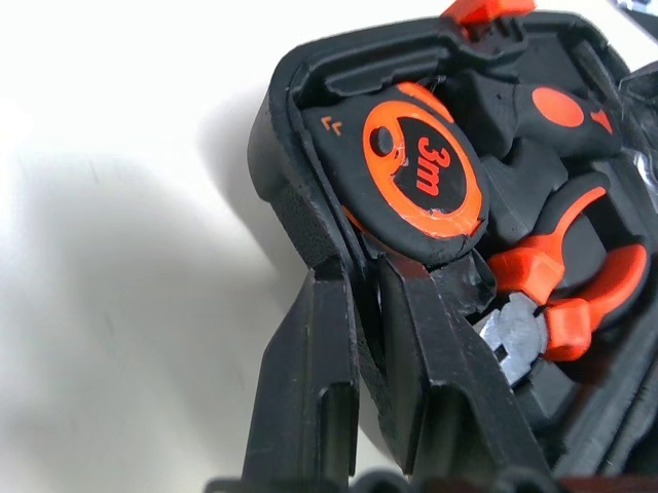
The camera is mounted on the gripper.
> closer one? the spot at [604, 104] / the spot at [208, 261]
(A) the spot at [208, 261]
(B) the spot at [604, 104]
A
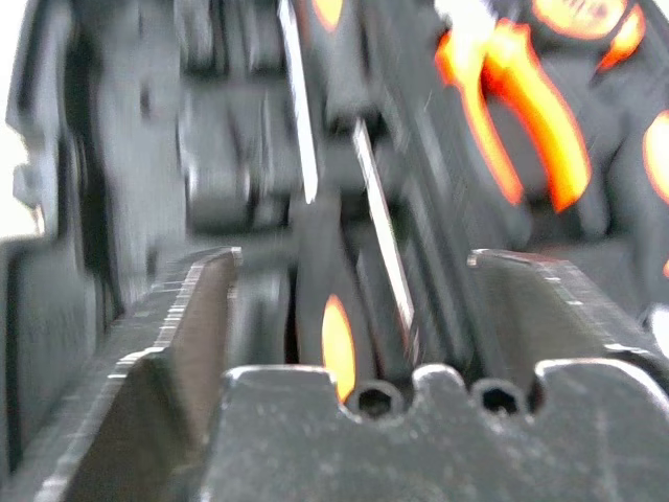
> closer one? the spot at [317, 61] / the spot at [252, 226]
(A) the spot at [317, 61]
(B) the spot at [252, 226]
B
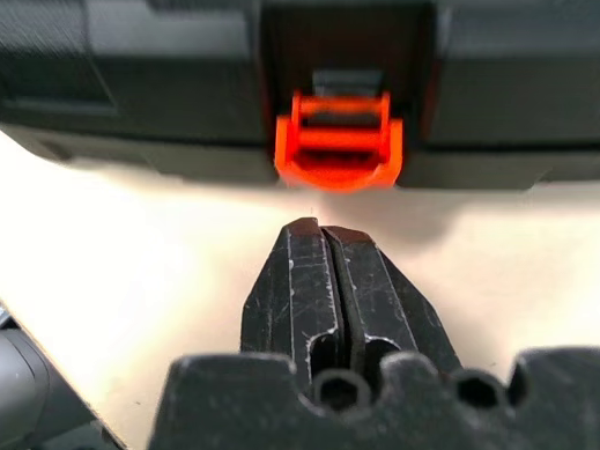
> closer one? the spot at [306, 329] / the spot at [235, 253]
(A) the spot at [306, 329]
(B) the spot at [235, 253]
A
